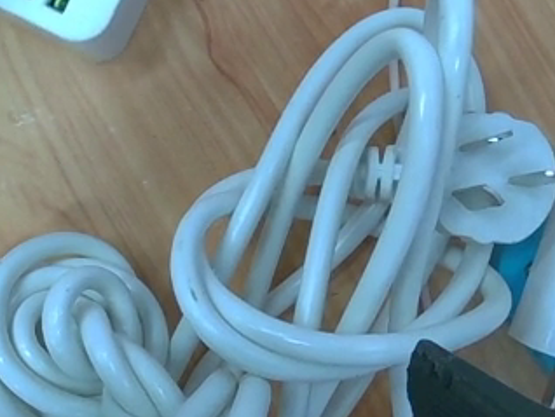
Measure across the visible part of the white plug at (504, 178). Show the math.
True size ≈ 3.1 cm
Edge pixels: (490, 242), (517, 120)
Apparent size = √((517 − 490)² + (242 − 120)²) = 125 px
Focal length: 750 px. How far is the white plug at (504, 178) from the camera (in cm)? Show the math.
Distance from the camera = focal length × true size ÷ apparent size = 750 × 3.1 ÷ 125 = 18.6 cm
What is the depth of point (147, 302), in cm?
20.7
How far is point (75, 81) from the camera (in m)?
0.231
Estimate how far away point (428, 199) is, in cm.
17.2
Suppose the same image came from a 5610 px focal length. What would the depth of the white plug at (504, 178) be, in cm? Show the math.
Distance from the camera = focal length × true size ÷ apparent size = 5610 × 3.1 ÷ 125 = 139.1 cm
